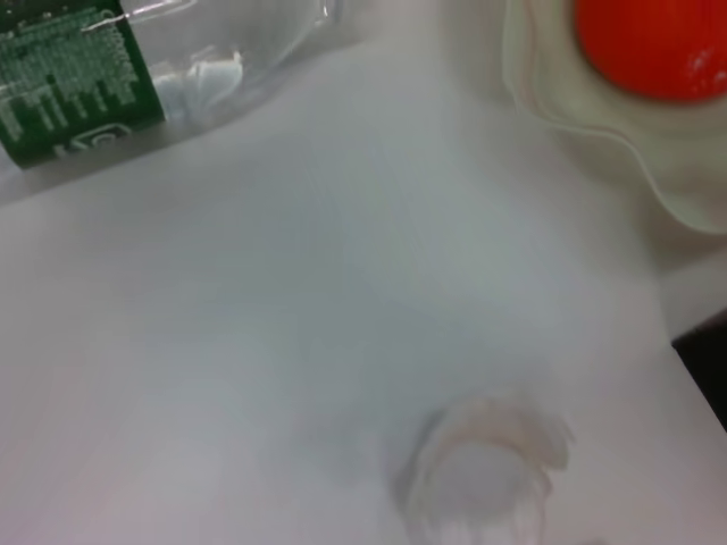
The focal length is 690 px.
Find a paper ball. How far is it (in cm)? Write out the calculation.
Position in the image: (484, 477)
Edge pixels: (401, 469), (565, 469)
Span in the image = 565 − 401 = 164 px
Physical span ≈ 6.2 cm
Distance from the camera = focal length × physical span / span in the image = 690 × 6.2 / 164 = 26.1 cm
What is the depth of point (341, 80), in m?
0.298
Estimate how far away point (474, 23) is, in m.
0.314
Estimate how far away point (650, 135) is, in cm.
30.1
